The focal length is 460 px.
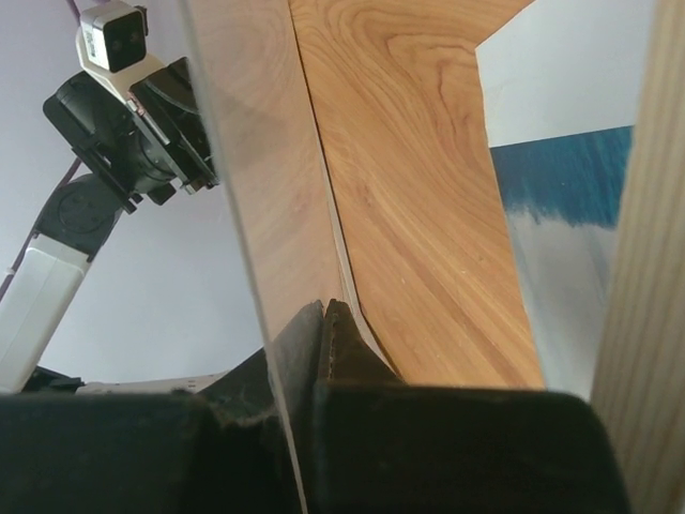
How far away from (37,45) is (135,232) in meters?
0.285

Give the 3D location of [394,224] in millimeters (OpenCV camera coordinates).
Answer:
(28, -18, 250)

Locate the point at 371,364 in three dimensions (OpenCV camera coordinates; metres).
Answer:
(0.006, 0.021, 0.091)

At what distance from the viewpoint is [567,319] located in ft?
0.382

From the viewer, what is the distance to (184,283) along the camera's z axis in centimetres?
80.6

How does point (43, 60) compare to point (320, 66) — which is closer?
point (320, 66)

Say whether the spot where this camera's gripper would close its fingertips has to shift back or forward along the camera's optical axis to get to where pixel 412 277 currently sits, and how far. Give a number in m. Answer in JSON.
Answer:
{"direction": "forward", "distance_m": 0.104}

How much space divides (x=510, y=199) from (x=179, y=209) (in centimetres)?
67.9

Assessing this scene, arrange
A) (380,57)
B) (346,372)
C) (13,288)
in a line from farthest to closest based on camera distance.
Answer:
1. (13,288)
2. (380,57)
3. (346,372)

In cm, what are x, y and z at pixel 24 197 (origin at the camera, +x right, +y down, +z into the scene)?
(-45.2, -8.4, 64.1)

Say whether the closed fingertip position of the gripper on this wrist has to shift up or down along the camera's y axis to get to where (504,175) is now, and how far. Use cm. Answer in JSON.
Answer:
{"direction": "up", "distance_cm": 4.0}

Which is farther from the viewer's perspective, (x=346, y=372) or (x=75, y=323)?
(x=75, y=323)

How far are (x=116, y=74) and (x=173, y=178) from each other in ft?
0.321

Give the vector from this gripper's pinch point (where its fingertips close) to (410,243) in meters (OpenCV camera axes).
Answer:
(0.043, -0.024, 0.088)

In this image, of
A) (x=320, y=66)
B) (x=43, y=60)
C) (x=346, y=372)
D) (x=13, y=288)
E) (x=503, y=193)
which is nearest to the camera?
(x=346, y=372)

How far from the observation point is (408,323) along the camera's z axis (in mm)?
299

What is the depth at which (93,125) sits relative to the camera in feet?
1.352

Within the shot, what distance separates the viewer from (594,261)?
9.7 cm

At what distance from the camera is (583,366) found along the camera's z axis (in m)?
0.117

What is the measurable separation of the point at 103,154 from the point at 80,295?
1.364 ft

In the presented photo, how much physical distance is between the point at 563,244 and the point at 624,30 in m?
0.049

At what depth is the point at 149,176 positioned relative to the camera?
425mm

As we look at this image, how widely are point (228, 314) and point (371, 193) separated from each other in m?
0.661

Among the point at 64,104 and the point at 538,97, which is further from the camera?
the point at 64,104

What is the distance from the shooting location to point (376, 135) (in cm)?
22.7

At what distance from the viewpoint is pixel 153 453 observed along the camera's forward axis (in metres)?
0.030

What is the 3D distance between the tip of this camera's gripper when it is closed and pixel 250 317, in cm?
77.2
